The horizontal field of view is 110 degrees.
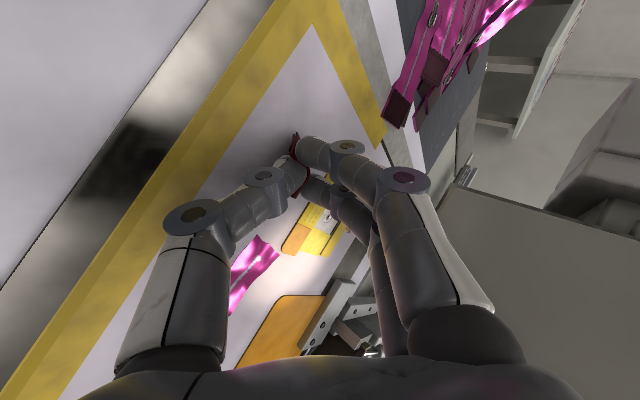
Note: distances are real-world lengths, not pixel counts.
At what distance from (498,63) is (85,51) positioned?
87.75 inches

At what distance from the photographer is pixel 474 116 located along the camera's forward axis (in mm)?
451

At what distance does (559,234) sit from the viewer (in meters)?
0.103

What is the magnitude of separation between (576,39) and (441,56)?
291.9 cm

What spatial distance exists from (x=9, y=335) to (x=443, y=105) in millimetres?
381

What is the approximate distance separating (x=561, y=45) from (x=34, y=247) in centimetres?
259.1

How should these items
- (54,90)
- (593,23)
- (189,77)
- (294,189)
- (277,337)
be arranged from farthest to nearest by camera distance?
(593,23), (277,337), (294,189), (189,77), (54,90)

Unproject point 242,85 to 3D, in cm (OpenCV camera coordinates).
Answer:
(-3.4, -5.0, 10.0)

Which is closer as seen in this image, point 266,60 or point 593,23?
point 266,60

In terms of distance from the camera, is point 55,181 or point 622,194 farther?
point 622,194

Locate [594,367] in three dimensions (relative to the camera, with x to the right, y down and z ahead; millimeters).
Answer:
(101, 62, 83)

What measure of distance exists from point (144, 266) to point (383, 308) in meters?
0.103

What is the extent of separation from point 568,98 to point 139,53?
3218mm

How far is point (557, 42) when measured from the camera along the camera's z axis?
4.390ft

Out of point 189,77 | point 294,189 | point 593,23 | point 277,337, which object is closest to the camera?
point 189,77

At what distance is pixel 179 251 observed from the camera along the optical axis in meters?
0.066

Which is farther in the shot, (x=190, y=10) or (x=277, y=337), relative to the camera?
(x=277, y=337)

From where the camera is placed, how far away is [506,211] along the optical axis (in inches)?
4.64

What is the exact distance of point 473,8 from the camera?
222mm

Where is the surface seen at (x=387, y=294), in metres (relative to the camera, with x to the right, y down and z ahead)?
(0.021, 0.030, 0.071)

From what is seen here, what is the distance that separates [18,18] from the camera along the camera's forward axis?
0.056m

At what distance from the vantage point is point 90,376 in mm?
104

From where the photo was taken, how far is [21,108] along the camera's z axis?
0.062 meters
